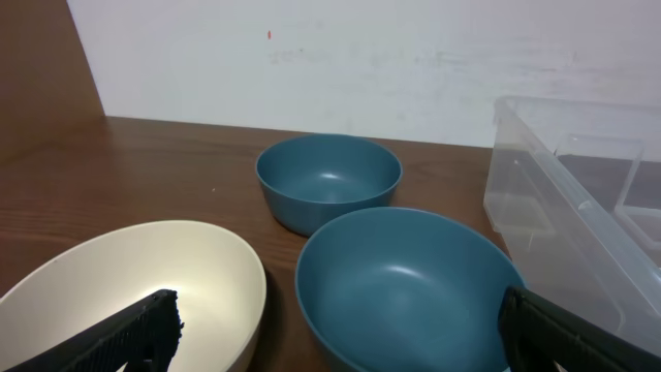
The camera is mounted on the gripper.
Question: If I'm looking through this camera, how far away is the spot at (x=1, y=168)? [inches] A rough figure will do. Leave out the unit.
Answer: 19

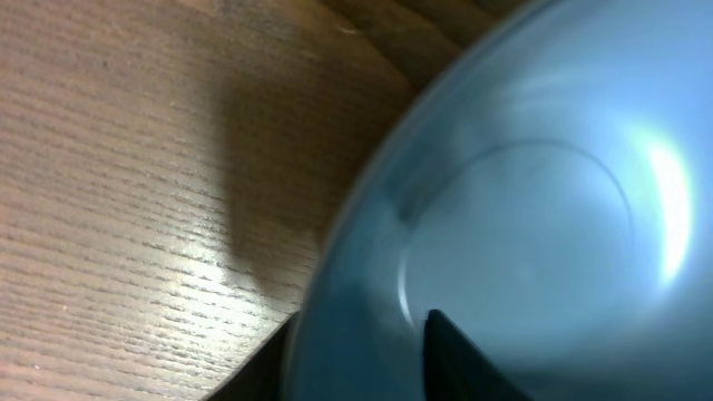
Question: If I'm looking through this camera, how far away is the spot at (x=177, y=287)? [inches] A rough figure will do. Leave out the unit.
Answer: 5

